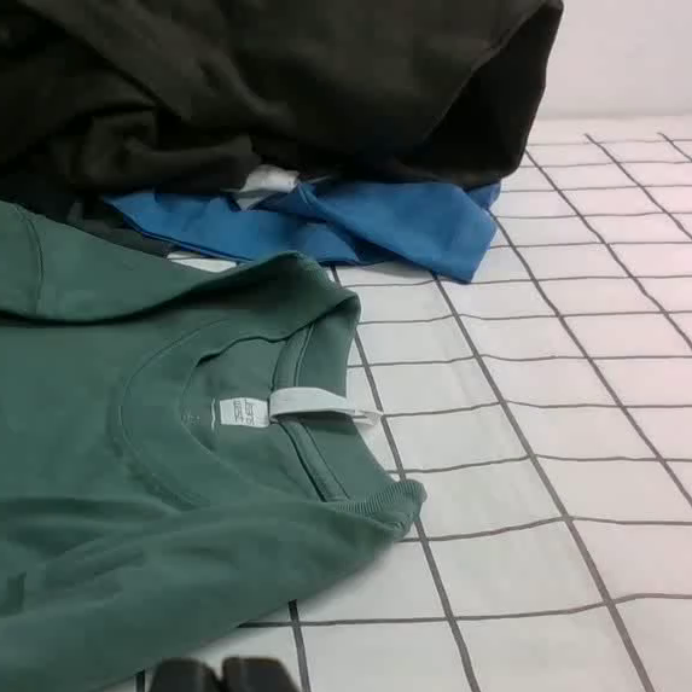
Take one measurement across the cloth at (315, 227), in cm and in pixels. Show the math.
True size ~ 18.9 cm
Endpoints: (130, 221), (493, 233)
Size in the image = sqrt((493 - 130)**2 + (233 - 221)**2) = 363 px
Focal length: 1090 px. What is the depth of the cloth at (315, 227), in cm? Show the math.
Distance = focal length * true size / size in the image = 1090 * 18.9 / 363 = 56.8 cm
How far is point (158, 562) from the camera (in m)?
0.339
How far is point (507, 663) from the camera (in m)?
0.324
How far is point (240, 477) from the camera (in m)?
0.404
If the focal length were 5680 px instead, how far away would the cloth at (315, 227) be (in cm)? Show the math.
Distance = focal length * true size / size in the image = 5680 * 18.9 / 363 = 295.7 cm
